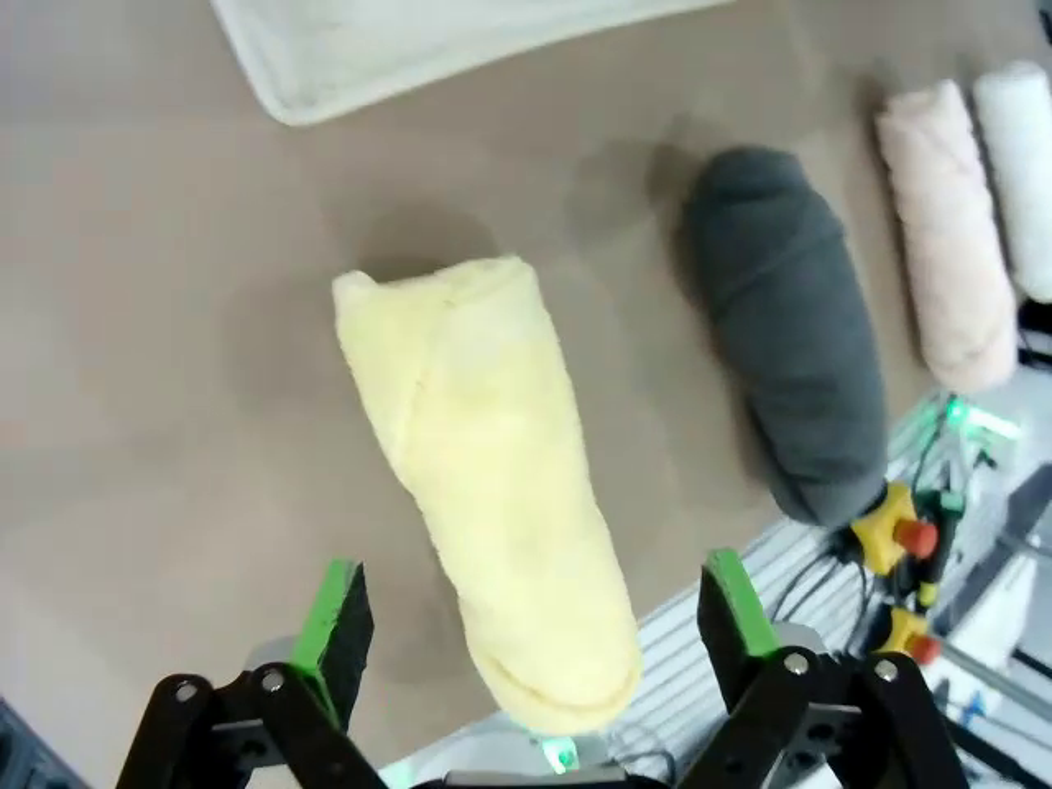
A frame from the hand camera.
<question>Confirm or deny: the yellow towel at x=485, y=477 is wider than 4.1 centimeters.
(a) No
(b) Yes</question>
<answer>(b)</answer>
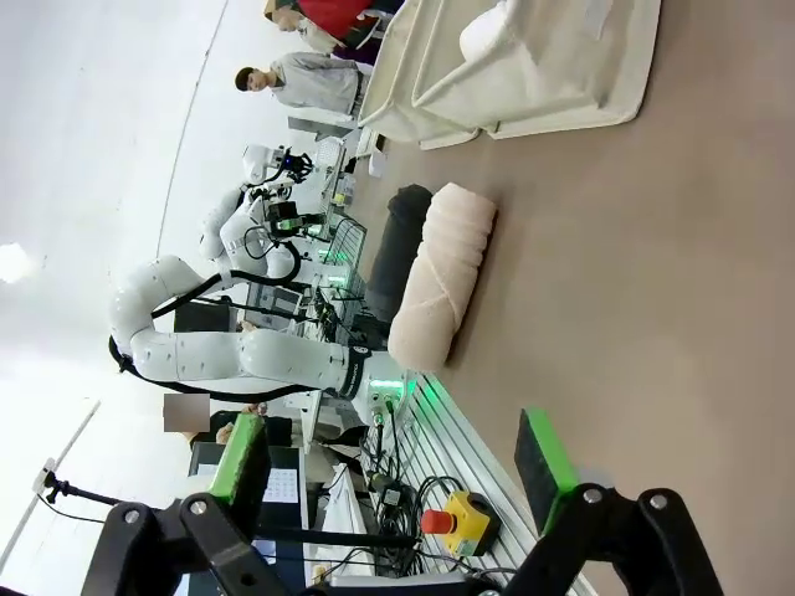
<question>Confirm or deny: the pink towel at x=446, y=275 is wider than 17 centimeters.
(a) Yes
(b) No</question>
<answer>(b)</answer>
